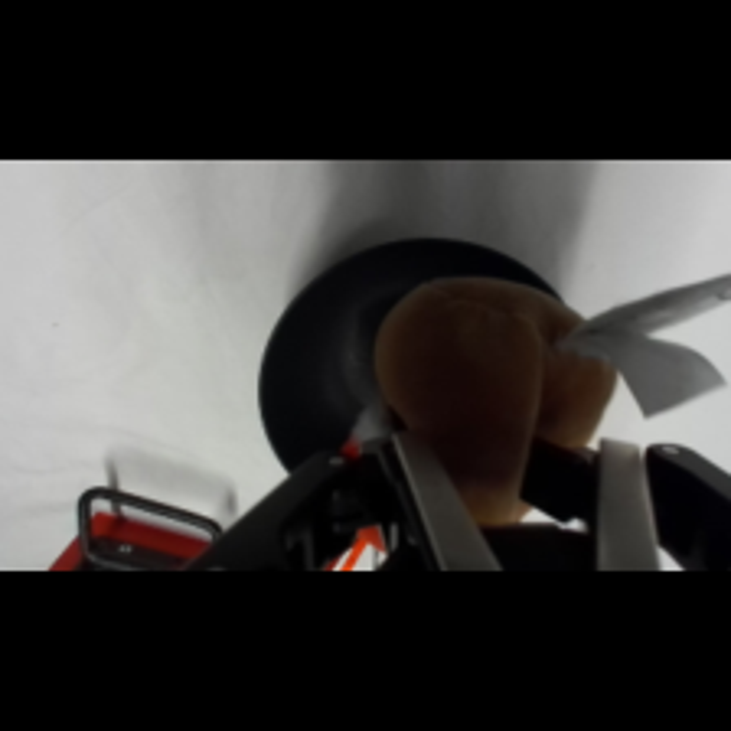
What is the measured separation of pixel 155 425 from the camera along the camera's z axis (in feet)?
0.951

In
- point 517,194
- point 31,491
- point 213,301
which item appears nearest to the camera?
point 517,194

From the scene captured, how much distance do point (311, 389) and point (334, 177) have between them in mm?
125

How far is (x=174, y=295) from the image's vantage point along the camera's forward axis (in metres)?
0.253

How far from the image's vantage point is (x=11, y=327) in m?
0.263

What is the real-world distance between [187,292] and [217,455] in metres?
0.124

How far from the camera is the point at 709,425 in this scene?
283 mm

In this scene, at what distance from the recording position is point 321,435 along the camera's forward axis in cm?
25.1

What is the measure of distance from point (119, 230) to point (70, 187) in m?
0.033

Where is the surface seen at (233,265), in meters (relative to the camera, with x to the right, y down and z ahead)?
(-0.083, -0.065, 0.245)

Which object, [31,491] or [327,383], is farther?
[31,491]

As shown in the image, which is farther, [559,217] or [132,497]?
[132,497]

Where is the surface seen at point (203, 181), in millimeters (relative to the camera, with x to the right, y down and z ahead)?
(-94, -109, 227)

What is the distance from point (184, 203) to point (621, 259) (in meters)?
0.264

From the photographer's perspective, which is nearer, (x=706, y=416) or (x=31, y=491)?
(x=706, y=416)

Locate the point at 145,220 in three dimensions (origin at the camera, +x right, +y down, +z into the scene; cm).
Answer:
(-13.2, -9.0, 23.6)

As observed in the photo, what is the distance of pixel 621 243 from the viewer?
23.6 cm

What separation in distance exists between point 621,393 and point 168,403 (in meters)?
0.320

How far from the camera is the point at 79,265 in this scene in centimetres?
24.6

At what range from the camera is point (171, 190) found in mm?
229

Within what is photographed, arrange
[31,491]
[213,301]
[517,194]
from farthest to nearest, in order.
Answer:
[31,491] → [213,301] → [517,194]

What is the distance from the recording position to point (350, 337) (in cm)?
24.8

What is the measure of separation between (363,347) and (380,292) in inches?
1.51
